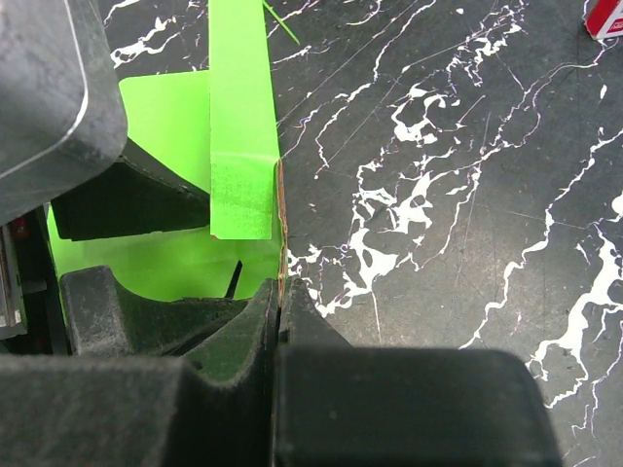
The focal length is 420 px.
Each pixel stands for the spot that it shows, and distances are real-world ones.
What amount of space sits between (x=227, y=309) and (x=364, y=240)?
0.288 feet

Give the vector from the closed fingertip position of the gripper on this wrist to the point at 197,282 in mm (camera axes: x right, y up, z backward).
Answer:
(-48, -6, -64)

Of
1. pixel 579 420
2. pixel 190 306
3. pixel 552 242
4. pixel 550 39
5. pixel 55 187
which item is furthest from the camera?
pixel 550 39

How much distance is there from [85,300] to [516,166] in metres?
0.225

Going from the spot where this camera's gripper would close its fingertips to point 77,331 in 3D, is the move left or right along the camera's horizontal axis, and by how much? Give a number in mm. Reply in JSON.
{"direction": "left", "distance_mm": 40}

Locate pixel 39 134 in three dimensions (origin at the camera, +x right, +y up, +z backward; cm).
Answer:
(-4.2, 1.5, -6.3)

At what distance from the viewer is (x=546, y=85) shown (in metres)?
0.255

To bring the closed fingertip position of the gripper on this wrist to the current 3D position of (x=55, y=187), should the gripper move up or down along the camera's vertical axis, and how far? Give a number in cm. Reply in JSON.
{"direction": "up", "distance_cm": 2.8}

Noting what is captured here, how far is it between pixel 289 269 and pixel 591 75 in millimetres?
216

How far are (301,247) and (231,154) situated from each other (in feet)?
0.312

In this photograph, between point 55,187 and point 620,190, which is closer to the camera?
point 55,187

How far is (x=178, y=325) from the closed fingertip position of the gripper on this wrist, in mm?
37

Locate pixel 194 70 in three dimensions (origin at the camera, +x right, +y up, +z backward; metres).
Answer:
(-0.078, 0.108, -0.279)

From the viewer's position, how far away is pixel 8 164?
67 millimetres

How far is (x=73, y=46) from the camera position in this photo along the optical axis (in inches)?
2.46

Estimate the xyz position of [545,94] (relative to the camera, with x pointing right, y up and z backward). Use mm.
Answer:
(139, 83, -253)

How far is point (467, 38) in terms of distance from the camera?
0.272 metres

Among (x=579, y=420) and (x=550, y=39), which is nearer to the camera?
(x=579, y=420)

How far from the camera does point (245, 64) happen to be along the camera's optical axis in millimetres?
164

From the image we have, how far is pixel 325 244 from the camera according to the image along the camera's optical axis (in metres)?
0.227

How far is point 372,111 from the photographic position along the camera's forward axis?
257 millimetres

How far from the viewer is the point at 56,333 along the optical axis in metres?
0.130

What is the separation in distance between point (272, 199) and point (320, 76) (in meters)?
0.154

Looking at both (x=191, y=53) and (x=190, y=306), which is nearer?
(x=190, y=306)

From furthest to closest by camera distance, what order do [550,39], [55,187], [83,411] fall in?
[550,39], [55,187], [83,411]

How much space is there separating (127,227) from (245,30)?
0.327 feet

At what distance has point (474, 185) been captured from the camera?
0.768 ft
